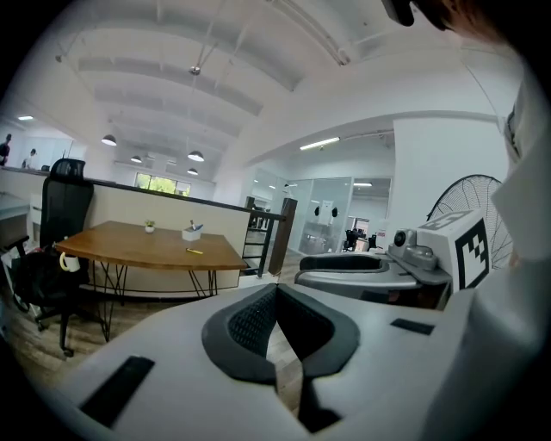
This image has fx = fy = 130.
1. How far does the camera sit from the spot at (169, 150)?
4.73 meters
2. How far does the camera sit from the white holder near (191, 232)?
0.79 meters
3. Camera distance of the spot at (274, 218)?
1.69 meters
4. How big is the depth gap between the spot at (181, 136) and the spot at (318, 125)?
2.46 meters
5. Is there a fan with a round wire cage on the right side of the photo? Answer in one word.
Yes
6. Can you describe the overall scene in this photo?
This is a wide-angle view of a bright, open office with a white ceiling, hanging lamps and glass partitions. A wooden table with a few small items on it stands to the left beside a black office chair. Gripper parts fill the foreground, and a black-and-white patterned marker is visible on the right.
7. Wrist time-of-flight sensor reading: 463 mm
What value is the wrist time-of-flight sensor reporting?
The wrist time-of-flight sensor is reporting 463 mm.
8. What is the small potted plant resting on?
The small potted plant is on the wooden table.
